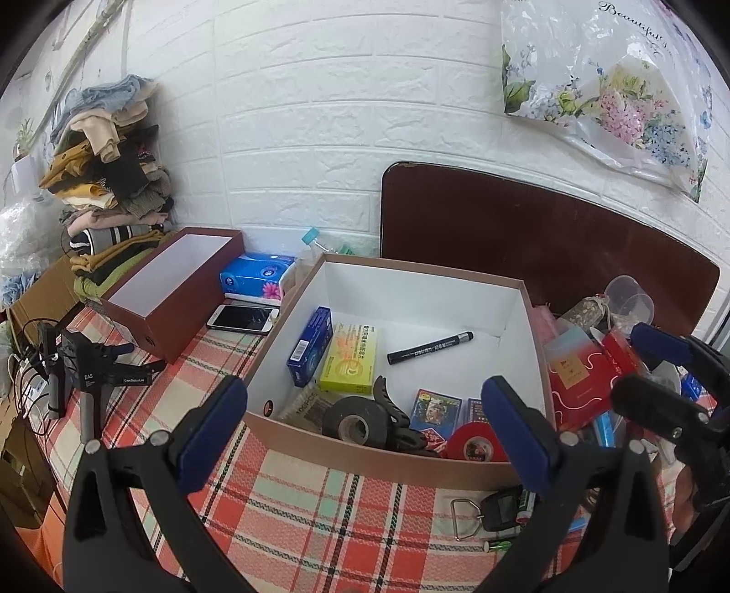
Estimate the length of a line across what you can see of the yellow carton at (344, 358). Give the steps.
Physical size ≈ 6.3 cm
Opposite edges: (327, 357), (375, 361)
Size in the image = √((375 - 327)² + (361 - 357)²) = 48 px
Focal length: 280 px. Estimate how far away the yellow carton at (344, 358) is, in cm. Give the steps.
Distance from the camera = focal length × physical size / size in the image = 280 × 6.3 / 48 = 36.8 cm
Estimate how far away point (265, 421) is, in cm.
21.4
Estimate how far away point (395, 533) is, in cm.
21.3
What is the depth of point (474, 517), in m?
0.22
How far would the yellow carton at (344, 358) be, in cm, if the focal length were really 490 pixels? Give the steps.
Distance from the camera = focal length × physical size / size in the image = 490 × 6.3 / 48 = 64.3 cm
